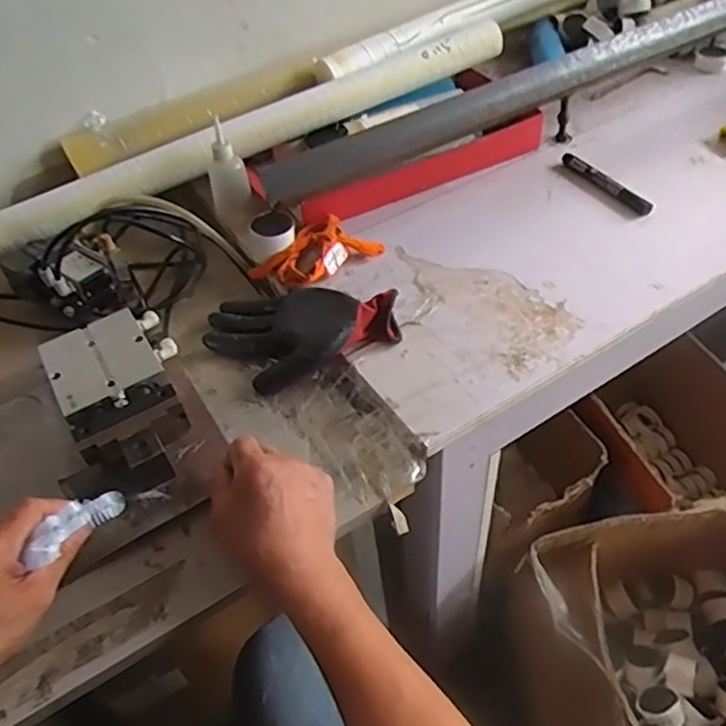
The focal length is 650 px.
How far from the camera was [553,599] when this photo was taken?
85.8cm

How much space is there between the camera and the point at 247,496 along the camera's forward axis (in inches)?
19.36

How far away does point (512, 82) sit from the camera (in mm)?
856

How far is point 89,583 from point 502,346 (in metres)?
0.429

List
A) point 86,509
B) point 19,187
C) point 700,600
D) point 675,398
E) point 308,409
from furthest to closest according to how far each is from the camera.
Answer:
point 675,398
point 700,600
point 19,187
point 308,409
point 86,509

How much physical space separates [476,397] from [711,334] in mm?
1157

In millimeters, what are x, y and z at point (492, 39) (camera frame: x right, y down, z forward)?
(188, -472, 940)

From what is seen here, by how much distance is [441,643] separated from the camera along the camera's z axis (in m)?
1.042

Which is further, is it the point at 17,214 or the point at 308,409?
the point at 17,214

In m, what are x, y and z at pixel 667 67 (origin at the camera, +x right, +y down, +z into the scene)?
(0.500, -0.485, 1.060)

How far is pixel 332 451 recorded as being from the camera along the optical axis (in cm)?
59.7

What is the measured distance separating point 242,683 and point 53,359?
36.5 centimetres

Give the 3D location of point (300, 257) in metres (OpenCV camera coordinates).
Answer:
(-0.073, -0.123, 0.756)

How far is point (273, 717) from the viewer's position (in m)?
0.561

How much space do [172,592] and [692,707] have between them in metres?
0.794

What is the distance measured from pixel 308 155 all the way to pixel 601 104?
0.528m

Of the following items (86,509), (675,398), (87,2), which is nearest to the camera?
(86,509)

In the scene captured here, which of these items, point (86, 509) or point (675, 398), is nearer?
point (86, 509)

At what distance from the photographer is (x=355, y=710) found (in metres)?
0.405

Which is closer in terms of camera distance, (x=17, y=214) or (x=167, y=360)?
(x=167, y=360)

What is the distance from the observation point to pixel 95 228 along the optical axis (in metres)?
0.702

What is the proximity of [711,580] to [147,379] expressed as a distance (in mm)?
970

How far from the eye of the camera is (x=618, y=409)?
1.415m
